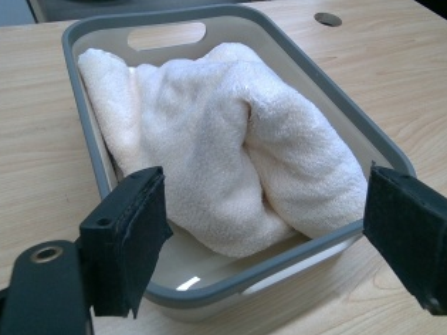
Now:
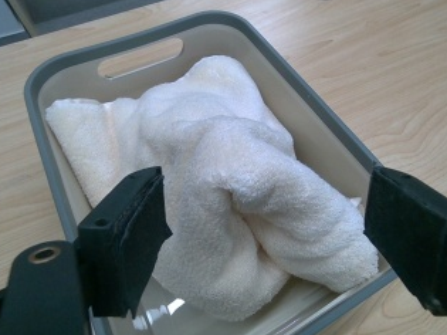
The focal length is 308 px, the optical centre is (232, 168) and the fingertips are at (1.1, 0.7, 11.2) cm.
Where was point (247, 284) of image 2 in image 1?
[251, 215]
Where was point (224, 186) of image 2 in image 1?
[246, 98]
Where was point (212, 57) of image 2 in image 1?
[231, 43]
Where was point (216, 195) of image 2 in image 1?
[237, 106]
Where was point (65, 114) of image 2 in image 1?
[97, 60]
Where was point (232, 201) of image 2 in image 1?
[249, 119]
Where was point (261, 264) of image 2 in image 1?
[264, 208]
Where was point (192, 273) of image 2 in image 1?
[204, 185]
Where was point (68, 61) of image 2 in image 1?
[104, 23]
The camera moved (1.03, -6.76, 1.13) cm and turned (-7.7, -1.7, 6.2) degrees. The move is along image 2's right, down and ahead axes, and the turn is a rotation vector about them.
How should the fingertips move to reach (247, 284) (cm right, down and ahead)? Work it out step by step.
Match in image 1: (251, 215)
Lens distortion: small
Without the rotation = (251, 215) rotated by (7.7, 1.7, -6.2) degrees = (263, 171)
Parallax in y = 171 - 284 = -113 px
Pixels from centre = 171 - 168 = 3 px
Depth = (focal length * move down - pixels from centre * move ahead) / parallax = (308 * (-6.76) - 3 * 1.13) / (-113) = (-2082.08 - 3.39) / (-113) = -2085.47 / (-113) = 18.5 cm
Right of the camera = (x - centre x) * depth / focal length = (247 - 232) * 18.5 / 308 = 0.9 cm
Down from the camera = (y - centre y) * depth / focal length = (284 - 168) * 18.5 / 308 = 7.0 cm
Offset = (right, down, depth) - fingertips = (0.9, 7.0, 18.5) - (1.1, 0.7, 11.2) = (-0.2, 6.3, 7.3) cm
Between the fingers? no
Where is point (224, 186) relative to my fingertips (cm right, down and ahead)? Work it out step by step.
Match in image 1: (246, 98)
Lens distortion: small
Without the rotation = (246, 98) rotated by (7.7, 1.7, -6.2) degrees = (246, 51)
Parallax in y = 51 - 186 = -135 px
Pixels from centre = 51 - 168 = -117 px
Depth = (focal length * move down - pixels from centre * move ahead) / parallax = (308 * (-6.76) - (-117) * 1.13) / (-135) = (-2082.08 - (-132.21)) / (-135) = -1949.87 / (-135) = 14.4 cm
Right of the camera = (x - centre x) * depth / focal length = (224 - 232) * 14.4 / 308 = -0.4 cm
Down from the camera = (y - centre y) * depth / focal length = (186 - 168) * 14.4 / 308 = 0.8 cm
Offset = (right, down, depth) - fingertips = (-0.4, 0.8, 14.4) - (1.1, 0.7, 11.2) = (-1.5, 0.1, 3.2) cm
Between the fingers? no
